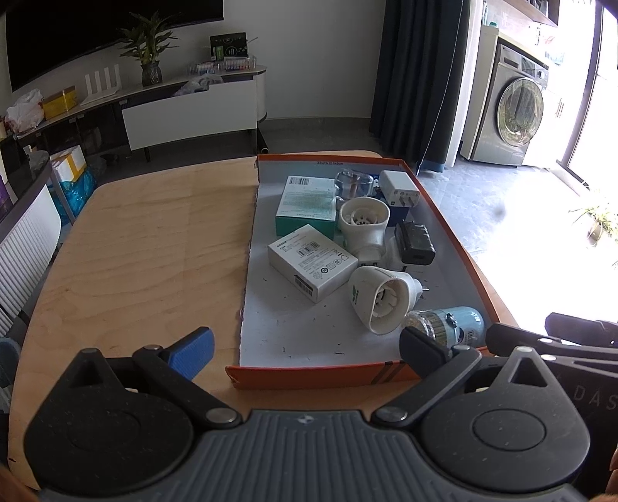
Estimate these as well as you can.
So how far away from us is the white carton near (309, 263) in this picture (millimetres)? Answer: 276 millimetres
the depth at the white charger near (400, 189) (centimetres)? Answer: 32.3 centimetres
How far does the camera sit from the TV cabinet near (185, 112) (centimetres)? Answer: 100.4 centimetres
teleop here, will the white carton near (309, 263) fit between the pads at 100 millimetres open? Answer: yes
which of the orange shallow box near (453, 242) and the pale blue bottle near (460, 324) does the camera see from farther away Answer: the orange shallow box
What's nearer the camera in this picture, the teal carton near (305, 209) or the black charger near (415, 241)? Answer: the black charger
